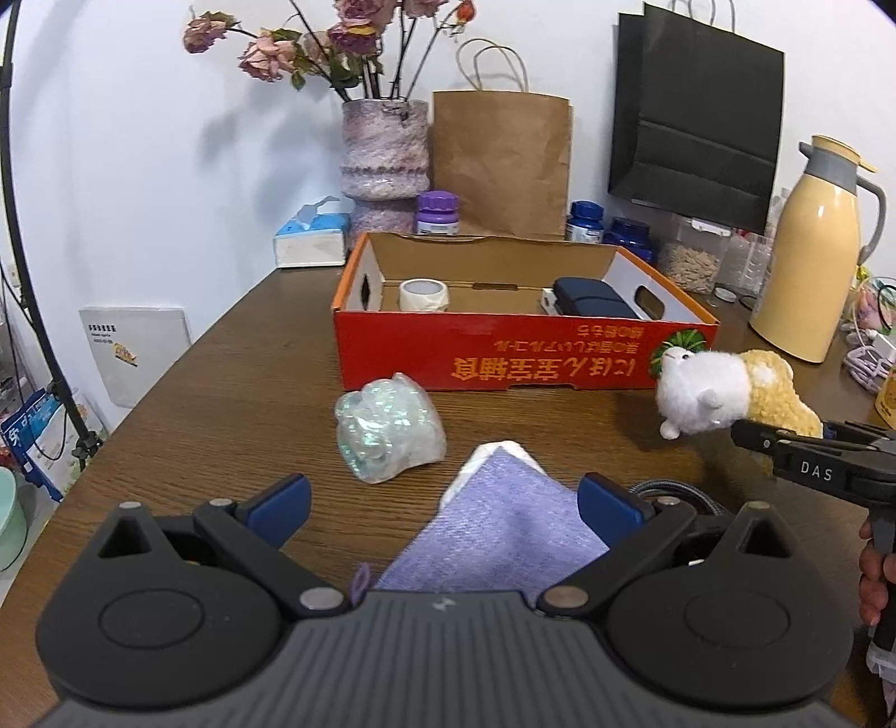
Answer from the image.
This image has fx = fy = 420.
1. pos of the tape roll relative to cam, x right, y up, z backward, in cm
(-2.2, 8.1, -42.9)
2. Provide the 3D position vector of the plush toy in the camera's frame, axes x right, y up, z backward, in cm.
(18.1, -1.2, -23.0)
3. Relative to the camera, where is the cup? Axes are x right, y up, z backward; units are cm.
(-3.1, -3.4, -22.9)
